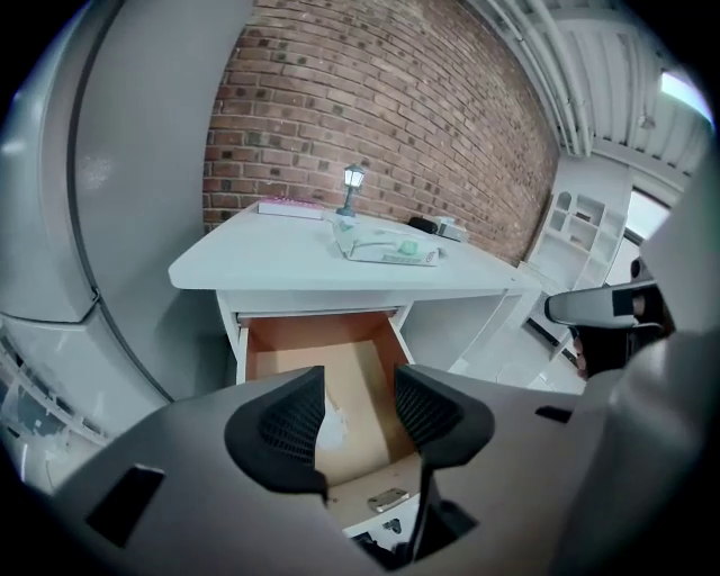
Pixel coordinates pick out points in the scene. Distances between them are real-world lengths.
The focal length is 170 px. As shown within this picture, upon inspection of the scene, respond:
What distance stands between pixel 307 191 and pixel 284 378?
0.70 meters

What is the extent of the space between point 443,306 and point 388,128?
2.863ft

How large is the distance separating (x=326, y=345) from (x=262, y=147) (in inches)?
27.10

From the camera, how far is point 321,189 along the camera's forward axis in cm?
62.3

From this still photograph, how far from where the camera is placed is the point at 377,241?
0.20m

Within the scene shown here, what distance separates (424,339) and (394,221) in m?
0.68

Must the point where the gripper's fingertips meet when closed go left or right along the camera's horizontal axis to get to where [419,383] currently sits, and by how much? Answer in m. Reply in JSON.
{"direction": "right", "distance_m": 0.020}

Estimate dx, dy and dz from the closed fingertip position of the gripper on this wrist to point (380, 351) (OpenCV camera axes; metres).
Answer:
(0.045, 0.102, 0.275)

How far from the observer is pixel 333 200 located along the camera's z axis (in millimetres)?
667

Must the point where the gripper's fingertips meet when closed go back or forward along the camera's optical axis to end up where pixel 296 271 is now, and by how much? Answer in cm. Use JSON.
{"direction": "forward", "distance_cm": 5.0}

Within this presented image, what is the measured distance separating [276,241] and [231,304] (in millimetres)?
104

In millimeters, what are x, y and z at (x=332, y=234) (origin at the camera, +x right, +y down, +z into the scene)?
(-49, -96, 308)

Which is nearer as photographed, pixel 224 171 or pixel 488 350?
pixel 224 171

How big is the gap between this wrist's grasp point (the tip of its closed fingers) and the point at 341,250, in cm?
16.2

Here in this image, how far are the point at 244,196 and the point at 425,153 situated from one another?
33.04 inches

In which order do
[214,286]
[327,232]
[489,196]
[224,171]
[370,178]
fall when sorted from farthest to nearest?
1. [489,196]
2. [370,178]
3. [224,171]
4. [327,232]
5. [214,286]

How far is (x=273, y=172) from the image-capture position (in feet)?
1.71

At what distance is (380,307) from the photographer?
326 mm

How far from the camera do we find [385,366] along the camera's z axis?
36.7 centimetres

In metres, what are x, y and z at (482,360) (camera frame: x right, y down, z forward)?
(0.955, 0.578, 1.084)

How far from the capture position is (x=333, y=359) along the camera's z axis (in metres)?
0.36

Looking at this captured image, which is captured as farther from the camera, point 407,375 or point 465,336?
point 465,336

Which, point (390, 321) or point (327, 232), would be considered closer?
point (327, 232)

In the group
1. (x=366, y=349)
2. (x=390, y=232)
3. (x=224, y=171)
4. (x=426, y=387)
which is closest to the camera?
(x=426, y=387)

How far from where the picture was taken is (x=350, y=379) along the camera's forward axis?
334 mm

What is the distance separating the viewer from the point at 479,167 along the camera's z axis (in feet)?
2.73

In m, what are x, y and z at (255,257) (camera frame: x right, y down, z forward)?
(-0.111, -0.031, 0.166)
